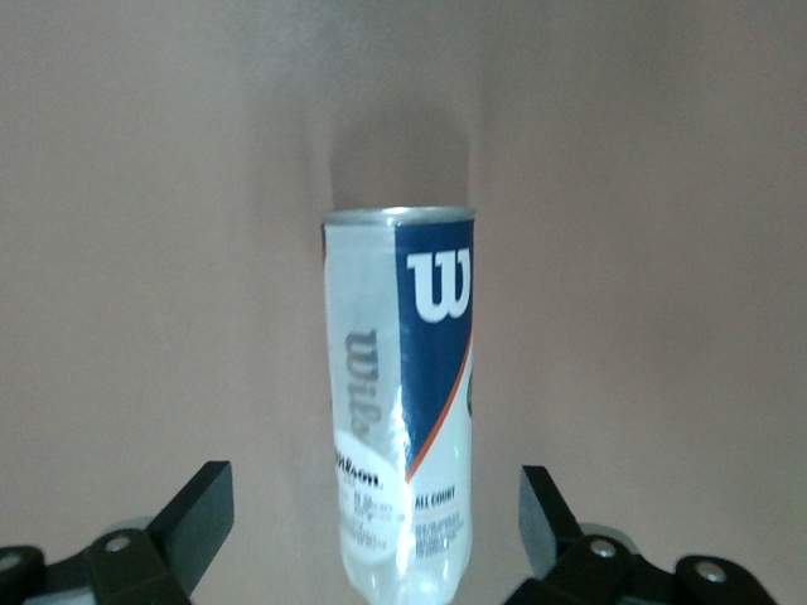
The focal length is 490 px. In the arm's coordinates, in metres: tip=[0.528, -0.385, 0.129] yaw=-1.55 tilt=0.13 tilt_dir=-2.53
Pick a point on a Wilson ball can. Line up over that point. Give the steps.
Wilson ball can: at (399, 264)
Going straight down, the gripper lands at: (375, 415)
Error right in the image ~ 0.012 m
Error up in the image ~ 0.071 m
Image right, in the arm's axes = (cos(yaw), sin(yaw)) = (cos(-1.55), sin(-1.55)) = (0.021, -1.000)
Image up, in the arm's axes = (-sin(yaw), cos(yaw)) = (1.000, 0.021)
Move = error right * image right + error up * image up = 0.012 * (0.021, -1.000) + 0.071 * (1.000, 0.021) = (0.071, -0.011) m
Goal = tip + move = (0.528, -0.385) + (0.071, -0.011) = (0.599, -0.396) m
Length of the move = sqrt(0.071**2 + (-0.011)**2) = 0.072 m
Lined up already (within 0.02 m)? 0.072 >= 0.02, so no
